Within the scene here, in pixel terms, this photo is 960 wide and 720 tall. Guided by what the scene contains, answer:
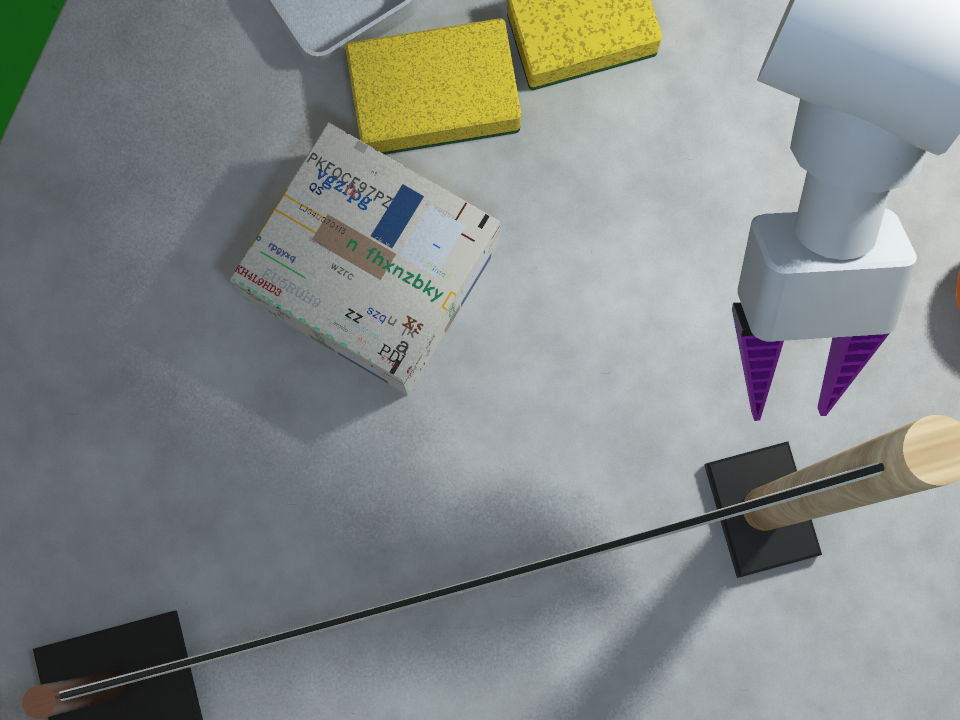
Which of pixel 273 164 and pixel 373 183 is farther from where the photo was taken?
pixel 273 164

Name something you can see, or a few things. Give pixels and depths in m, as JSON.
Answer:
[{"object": "box", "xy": [367, 258], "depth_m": 1.068}]

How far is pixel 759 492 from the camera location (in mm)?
1041

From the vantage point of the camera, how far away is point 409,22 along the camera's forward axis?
1.166 m

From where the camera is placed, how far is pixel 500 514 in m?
1.113

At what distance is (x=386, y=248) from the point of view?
3.507ft

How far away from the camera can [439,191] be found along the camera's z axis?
107.5 centimetres

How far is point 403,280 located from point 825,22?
41.1 cm

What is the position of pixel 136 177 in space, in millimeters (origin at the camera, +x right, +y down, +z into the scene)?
(-246, -130, 1150)

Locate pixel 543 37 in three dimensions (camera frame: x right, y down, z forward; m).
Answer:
(0.044, -0.226, 1.125)

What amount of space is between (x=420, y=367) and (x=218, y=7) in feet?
1.009

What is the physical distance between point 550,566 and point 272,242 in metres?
0.311

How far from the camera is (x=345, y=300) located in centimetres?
106.4

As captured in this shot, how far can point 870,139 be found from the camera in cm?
76.5

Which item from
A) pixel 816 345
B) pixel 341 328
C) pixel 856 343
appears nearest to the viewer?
pixel 856 343

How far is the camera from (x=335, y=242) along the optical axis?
42.11 inches

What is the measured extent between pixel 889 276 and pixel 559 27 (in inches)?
14.80

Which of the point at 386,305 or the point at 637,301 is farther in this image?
the point at 637,301
